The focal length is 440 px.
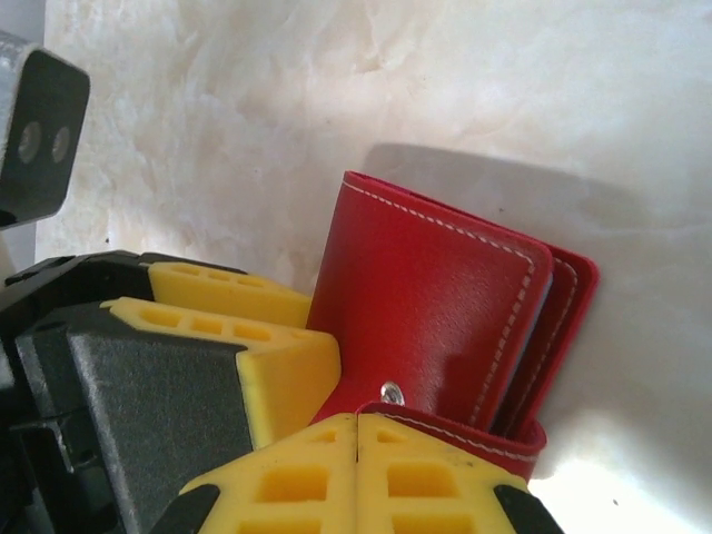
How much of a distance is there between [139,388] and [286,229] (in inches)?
3.77

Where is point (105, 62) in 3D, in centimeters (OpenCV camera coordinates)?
(-19.0, -15.8, 32.7)

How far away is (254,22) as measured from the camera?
0.193 m

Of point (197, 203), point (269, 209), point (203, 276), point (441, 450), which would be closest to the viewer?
point (441, 450)

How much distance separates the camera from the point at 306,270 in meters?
0.172

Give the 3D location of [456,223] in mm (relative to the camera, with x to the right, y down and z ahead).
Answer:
(24, -12, 104)

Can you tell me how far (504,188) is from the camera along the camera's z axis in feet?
0.380

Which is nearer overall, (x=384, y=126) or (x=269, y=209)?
(x=384, y=126)

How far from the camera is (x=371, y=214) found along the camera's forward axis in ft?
0.414

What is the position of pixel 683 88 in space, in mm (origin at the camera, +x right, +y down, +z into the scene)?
(67, -38, 89)

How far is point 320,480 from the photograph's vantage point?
0.070 metres

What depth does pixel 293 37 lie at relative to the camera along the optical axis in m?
0.175

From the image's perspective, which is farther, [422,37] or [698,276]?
[422,37]

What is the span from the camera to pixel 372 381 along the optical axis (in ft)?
0.406

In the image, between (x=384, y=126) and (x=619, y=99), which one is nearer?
(x=619, y=99)

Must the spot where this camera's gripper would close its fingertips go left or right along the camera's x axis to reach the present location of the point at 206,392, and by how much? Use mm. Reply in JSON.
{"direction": "left", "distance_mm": 35}

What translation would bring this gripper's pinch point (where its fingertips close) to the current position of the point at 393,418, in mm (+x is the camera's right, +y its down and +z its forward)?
(8, -3, 3)

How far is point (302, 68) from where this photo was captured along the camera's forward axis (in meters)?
0.171

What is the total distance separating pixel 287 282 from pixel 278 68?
8.9cm

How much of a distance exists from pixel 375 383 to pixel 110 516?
7.7 cm

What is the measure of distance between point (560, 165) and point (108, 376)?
116 mm

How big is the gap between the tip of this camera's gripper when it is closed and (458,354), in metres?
0.030

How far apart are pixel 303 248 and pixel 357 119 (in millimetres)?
53

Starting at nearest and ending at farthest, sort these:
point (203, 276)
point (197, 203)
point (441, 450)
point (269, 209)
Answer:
point (441, 450), point (203, 276), point (269, 209), point (197, 203)

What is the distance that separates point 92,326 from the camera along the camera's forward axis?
9.9cm

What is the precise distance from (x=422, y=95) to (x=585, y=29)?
4.6 centimetres

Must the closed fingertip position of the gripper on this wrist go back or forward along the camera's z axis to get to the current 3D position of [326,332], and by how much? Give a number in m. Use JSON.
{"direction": "forward", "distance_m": 0.048}
